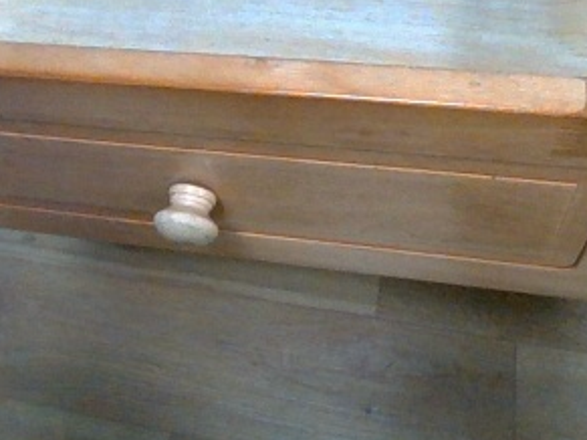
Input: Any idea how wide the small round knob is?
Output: About 0.8 inches
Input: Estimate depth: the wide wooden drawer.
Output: About 11.6 inches
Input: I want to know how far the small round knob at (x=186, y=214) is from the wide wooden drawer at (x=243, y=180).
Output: About 1.0 inches
